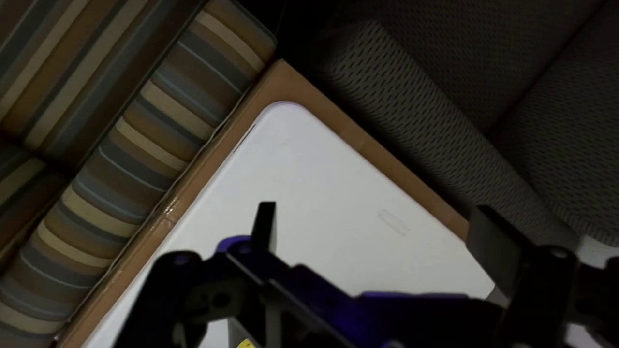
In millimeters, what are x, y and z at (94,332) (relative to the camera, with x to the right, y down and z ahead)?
(-348, 253, 574)

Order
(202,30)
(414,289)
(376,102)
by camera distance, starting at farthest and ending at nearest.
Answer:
(414,289), (376,102), (202,30)

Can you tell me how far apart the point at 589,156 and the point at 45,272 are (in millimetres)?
1006

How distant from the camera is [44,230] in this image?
53.3cm

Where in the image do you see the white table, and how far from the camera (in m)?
[310, 174], 0.573 m

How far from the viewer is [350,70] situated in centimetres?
61.0

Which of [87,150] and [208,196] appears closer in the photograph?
[208,196]

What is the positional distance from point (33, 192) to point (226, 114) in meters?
0.368

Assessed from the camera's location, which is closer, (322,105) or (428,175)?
(322,105)

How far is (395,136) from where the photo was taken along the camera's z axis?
681 mm

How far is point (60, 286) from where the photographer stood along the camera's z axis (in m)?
0.546

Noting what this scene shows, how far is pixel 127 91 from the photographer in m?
0.710

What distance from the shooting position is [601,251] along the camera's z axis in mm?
824

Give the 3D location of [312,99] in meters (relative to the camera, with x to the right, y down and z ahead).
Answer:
(0.004, -0.126, 0.581)

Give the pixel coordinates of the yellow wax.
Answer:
(246,343)

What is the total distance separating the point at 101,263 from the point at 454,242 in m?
0.627

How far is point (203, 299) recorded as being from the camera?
0.111 m

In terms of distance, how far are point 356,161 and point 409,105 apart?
0.161m

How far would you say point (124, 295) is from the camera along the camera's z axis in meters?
0.570
